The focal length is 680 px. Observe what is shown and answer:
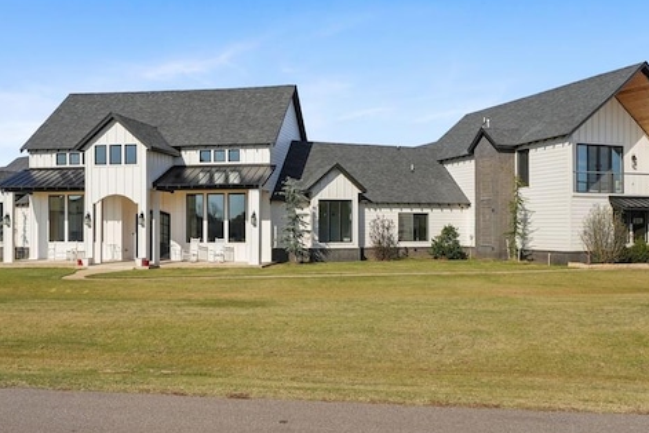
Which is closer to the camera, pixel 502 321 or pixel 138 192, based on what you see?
pixel 502 321

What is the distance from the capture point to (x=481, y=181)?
3646 centimetres

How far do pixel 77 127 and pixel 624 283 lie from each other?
27922mm

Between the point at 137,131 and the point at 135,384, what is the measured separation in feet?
77.7

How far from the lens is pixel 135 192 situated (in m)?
31.2

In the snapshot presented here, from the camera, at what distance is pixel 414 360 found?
12.5 meters

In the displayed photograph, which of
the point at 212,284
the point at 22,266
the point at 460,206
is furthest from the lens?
the point at 460,206

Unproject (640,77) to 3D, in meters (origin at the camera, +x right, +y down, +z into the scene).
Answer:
(14.93, -6.55, 32.19)

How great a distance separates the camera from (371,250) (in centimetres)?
3486

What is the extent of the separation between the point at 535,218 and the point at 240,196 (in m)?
14.5

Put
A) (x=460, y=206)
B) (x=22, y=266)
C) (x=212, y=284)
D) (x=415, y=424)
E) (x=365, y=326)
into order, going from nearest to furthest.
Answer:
1. (x=415, y=424)
2. (x=365, y=326)
3. (x=212, y=284)
4. (x=22, y=266)
5. (x=460, y=206)

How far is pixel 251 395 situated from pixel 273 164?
1025 inches

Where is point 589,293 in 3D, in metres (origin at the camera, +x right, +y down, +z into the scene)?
(8.31, 2.40, 21.32)

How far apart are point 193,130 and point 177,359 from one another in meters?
24.1

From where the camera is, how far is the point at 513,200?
113 feet

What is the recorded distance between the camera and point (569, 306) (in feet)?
56.9

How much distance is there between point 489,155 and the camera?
35747 millimetres

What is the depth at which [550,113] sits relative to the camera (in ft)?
113

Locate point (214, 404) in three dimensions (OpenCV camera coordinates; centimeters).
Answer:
(-131, 224, 811)

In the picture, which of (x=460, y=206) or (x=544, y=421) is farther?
(x=460, y=206)

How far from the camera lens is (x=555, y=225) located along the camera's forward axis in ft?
105

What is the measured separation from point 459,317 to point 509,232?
1961 cm

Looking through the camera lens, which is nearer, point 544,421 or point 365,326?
point 544,421
